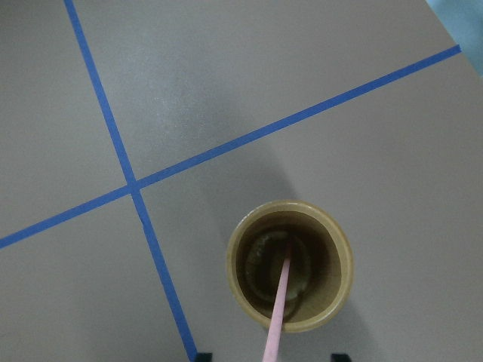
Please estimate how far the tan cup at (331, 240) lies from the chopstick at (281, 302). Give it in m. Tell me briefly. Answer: The 3D distance between the tan cup at (331, 240) and the chopstick at (281, 302) comes to 0.053 metres.
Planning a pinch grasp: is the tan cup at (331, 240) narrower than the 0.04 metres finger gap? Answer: no
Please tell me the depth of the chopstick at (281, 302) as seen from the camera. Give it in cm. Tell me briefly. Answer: Relative to the camera, the chopstick at (281, 302) sits at a depth of 22.7 centimetres.
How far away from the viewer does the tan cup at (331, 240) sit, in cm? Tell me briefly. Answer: Seen from the camera, the tan cup at (331, 240) lies at a depth of 23.7 centimetres.
